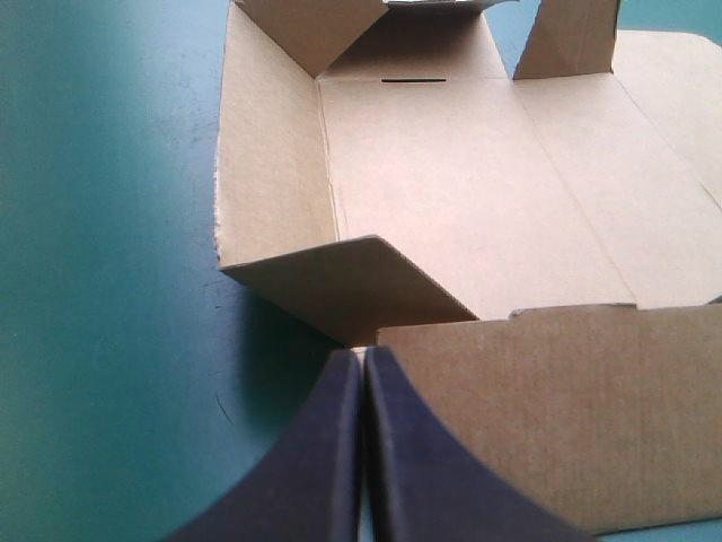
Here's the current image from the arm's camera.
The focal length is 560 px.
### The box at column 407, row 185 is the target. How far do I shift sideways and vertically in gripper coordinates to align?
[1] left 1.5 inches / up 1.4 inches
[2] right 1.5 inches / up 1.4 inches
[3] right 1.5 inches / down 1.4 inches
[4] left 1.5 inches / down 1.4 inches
3

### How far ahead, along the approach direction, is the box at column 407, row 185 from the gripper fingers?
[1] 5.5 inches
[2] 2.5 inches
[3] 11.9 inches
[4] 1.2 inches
3

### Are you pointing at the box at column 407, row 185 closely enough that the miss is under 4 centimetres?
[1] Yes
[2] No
2

